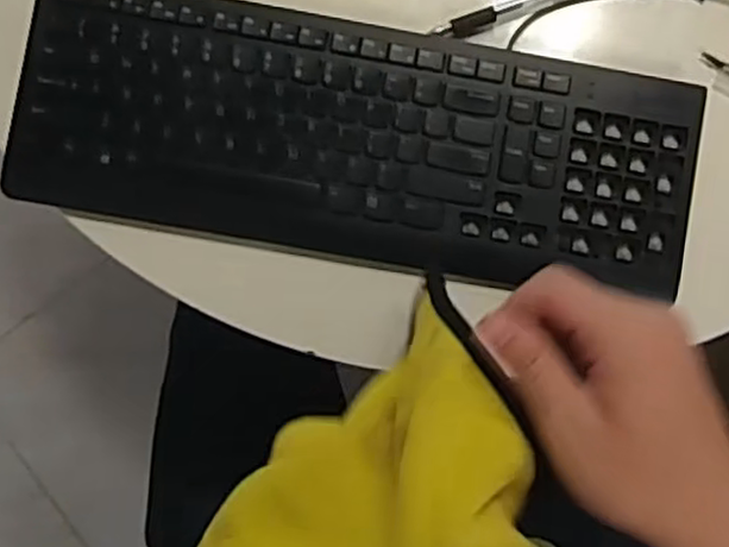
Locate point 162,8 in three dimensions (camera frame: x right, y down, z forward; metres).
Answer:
(-0.123, -0.163, 0.499)

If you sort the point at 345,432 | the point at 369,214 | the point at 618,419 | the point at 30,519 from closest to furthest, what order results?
the point at 618,419, the point at 345,432, the point at 369,214, the point at 30,519

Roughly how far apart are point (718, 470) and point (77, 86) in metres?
0.415

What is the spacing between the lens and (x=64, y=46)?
1.628ft

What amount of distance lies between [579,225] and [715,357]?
0.336 meters

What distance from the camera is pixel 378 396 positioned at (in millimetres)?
408

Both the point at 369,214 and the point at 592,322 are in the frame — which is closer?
the point at 592,322

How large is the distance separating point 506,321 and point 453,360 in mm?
32

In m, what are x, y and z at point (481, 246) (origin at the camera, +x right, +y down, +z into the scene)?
(0.074, -0.017, 0.499)

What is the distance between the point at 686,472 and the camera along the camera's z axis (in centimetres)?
33.4

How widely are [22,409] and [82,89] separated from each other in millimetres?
811

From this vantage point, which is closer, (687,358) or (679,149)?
(687,358)

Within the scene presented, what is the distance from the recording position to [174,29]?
500mm

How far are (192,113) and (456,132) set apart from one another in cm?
16.3

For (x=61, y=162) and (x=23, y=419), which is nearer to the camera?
(x=61, y=162)

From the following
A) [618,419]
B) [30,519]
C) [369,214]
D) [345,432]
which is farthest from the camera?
[30,519]

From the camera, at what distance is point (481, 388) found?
35.8 cm

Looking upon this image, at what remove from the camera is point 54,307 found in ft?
3.873

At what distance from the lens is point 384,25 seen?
50.6 centimetres

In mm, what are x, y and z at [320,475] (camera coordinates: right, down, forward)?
(-21, 100, 395)

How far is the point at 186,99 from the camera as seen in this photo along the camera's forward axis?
497 millimetres

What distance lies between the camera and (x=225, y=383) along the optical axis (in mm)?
712

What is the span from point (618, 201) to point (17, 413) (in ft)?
3.193
